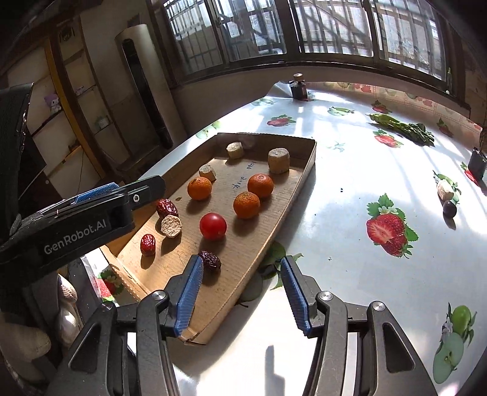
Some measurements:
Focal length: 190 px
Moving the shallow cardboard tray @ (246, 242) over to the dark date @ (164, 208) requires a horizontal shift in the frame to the left.
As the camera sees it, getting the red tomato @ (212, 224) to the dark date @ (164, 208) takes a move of 7.2cm to the left, 1.8cm up and 4.2cm forward.
